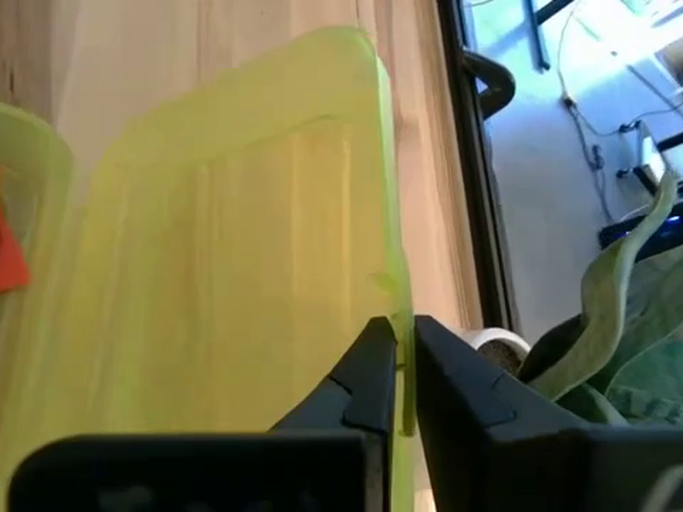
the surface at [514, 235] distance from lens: 2.05 m
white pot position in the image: [494, 346]
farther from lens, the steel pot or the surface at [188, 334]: not in view
